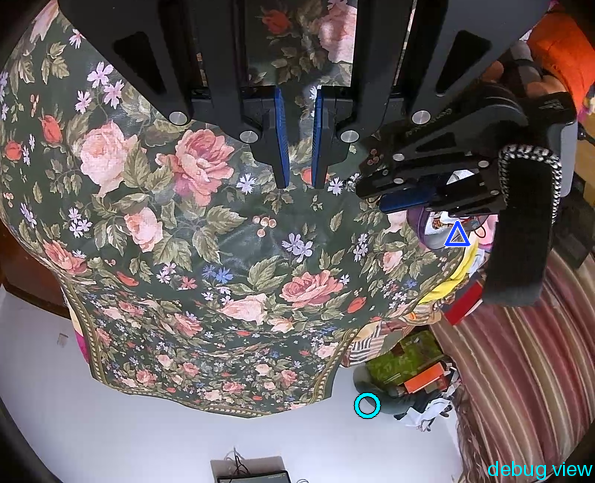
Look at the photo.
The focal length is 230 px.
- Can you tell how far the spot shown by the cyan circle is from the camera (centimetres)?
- It's about 132 cm away.
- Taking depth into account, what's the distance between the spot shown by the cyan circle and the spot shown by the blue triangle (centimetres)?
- They're about 169 cm apart.
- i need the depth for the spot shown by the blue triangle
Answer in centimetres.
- 22 cm.
